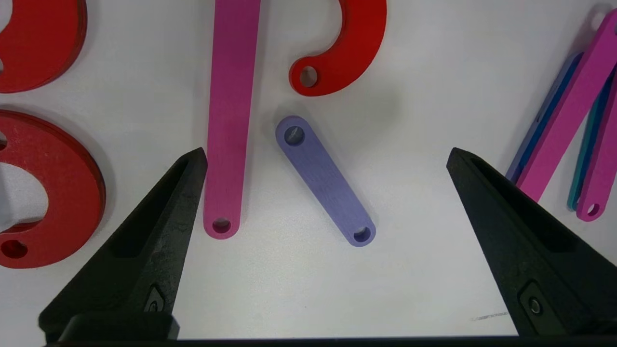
- Is the spot at x=134, y=162 farther from the camera than the spot at x=606, y=217? (yes/no)
= No.
- I'd like the distance from the camera to the spot at x=349, y=116. (in centimetres)
= 16.1
- Estimate the distance from the camera to the spot at x=164, y=267. (in centimetres)
= 8.2
- Estimate depth: the spot at x=32, y=138. (in centimetres)
= 12.6
- Work out how far the spot at x=461, y=209 is from the camera's viewpoint. (in centimetres)
= 19.7
- Estimate how far from the lens the spot at x=531, y=120 is. (in centimetres)
= 18.6
